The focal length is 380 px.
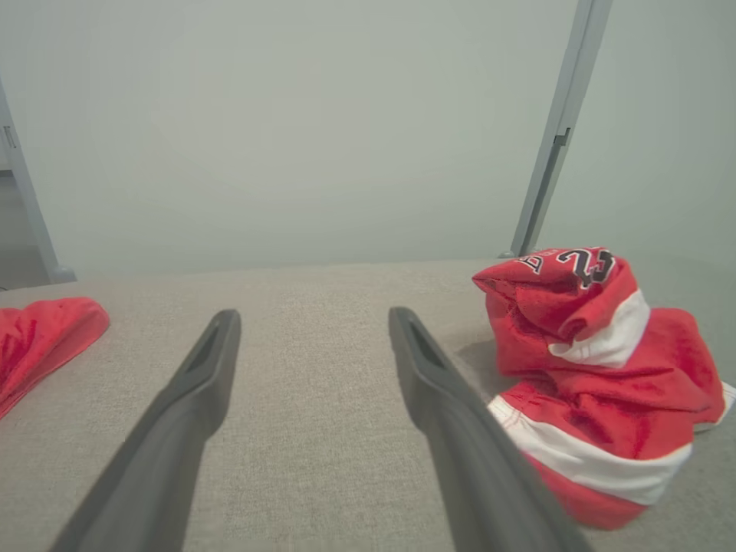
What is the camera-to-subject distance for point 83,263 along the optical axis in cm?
66.8

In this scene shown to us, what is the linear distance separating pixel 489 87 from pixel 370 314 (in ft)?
1.80

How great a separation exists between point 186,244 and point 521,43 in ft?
2.34

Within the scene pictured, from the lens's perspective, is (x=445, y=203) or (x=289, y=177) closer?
(x=289, y=177)

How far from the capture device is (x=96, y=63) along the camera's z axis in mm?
519

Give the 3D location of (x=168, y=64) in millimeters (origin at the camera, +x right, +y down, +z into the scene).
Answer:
(-312, -334, 545)

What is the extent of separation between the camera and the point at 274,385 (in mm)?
277

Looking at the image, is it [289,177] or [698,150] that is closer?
[289,177]

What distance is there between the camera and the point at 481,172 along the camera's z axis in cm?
77.9

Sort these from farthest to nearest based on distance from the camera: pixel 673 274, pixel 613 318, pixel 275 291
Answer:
1. pixel 673 274
2. pixel 275 291
3. pixel 613 318

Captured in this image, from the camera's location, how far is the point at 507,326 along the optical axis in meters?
0.27

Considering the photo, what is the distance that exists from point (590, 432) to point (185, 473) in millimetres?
223

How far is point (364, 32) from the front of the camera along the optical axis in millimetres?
600

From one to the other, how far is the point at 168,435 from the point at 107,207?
0.73 metres

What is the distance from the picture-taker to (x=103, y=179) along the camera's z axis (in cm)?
60.3

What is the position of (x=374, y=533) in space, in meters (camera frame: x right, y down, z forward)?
(0.003, 0.136, 0.202)

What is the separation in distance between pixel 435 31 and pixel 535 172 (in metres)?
0.35

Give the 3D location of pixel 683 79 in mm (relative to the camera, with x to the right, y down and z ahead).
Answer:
(629, -393, 792)

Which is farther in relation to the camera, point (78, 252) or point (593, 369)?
point (78, 252)

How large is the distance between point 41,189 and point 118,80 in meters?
0.24

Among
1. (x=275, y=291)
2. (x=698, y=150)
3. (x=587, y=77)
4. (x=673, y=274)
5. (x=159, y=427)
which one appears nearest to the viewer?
(x=159, y=427)

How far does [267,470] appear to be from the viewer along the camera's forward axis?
22.1 centimetres

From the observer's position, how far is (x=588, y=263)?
0.24 meters
